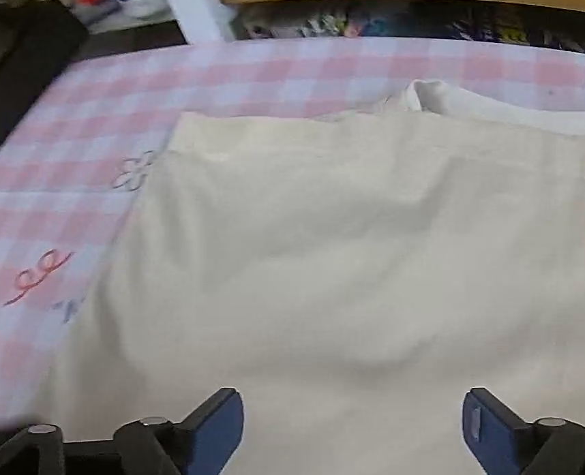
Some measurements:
- Determine whether pixel (269,75) is positioned farther from the camera than pixel (447,286).
- yes
- Determine whether pixel (11,208) is positioned farther from the camera than pixel (275,3).
- no
- Determine whether pixel (166,191) is positioned farther from the camera than pixel (315,416).
- yes
- What distance separates pixel (161,239) from the camera?
- 287 mm
- I need the actual distance from pixel (315,416) to pixel (275,3), not the on-screen one.
- 391 mm
